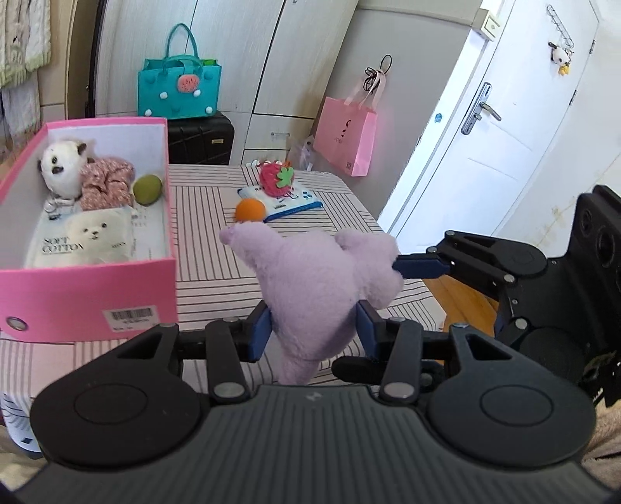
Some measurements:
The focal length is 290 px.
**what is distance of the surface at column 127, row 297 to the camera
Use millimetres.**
The camera is 189 millimetres from the surface at column 127, row 297.

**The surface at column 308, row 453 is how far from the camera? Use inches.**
Close to 1.6 inches.

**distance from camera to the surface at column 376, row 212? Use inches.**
Depth: 42.8 inches.

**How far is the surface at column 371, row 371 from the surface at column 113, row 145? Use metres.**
0.436 metres

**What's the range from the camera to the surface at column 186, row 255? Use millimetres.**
About 332 millimetres from the camera.

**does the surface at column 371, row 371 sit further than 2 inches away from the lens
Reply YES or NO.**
YES

